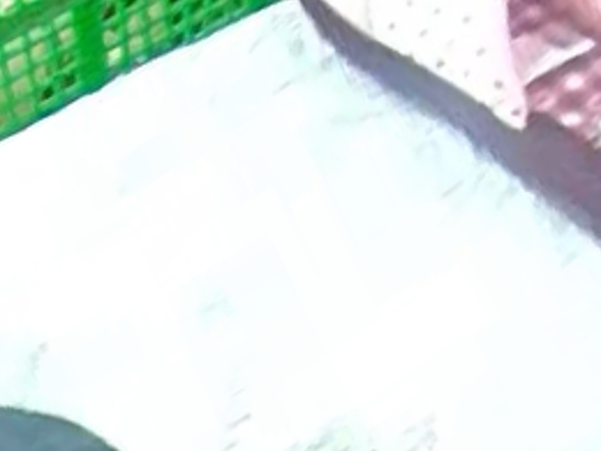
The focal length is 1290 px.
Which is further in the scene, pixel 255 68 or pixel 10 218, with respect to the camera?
pixel 255 68

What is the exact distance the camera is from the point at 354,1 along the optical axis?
0.546 metres

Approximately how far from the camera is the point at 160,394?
0.440 metres

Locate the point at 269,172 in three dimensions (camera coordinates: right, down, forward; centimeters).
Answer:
(-1.2, -2.1, 50.8)

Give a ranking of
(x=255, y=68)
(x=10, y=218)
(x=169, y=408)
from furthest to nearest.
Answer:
1. (x=255, y=68)
2. (x=10, y=218)
3. (x=169, y=408)

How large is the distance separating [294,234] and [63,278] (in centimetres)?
8.8

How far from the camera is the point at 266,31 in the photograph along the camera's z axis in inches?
22.31

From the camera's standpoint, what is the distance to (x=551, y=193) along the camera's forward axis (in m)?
0.503

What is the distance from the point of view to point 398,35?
53.1 centimetres

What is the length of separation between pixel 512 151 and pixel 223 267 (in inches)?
4.98

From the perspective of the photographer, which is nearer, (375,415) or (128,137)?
(375,415)

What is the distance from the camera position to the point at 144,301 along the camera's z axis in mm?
463

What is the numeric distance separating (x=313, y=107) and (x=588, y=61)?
0.355 feet

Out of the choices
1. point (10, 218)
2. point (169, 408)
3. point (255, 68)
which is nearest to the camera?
point (169, 408)

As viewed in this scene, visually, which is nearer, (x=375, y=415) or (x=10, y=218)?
(x=375, y=415)

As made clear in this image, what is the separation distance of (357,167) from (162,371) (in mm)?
126

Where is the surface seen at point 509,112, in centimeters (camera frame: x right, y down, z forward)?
(7.8, -4.3, 50.3)

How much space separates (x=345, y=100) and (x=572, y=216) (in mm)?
106

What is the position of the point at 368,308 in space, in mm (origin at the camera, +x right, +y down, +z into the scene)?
(24, 30, 470)

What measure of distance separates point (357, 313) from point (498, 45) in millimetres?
119

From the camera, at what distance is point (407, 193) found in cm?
51.4

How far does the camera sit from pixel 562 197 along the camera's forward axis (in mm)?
500

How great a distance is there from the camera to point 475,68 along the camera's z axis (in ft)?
1.681
